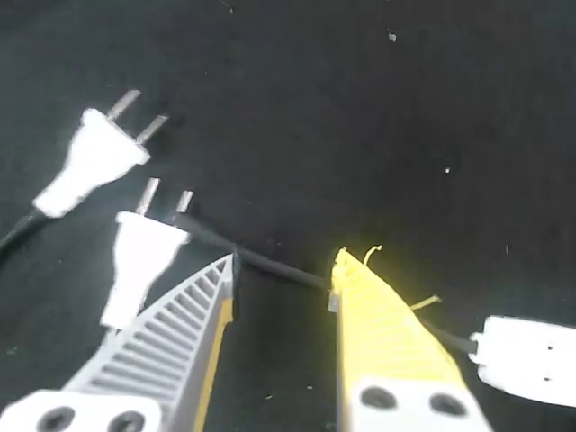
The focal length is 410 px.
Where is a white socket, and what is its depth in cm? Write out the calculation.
Position in the image: (526, 355)
Edges: (517, 395), (531, 319)
Apparent size = sqrt((531 - 517)**2 + (395 - 319)**2) = 77 px
True size ~ 3.0 cm
Depth = focal length * true size / apparent size = 410 * 3.0 / 77 = 16.0 cm
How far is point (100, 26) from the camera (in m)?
0.170
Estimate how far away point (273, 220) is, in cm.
16.7
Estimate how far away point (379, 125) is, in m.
0.184
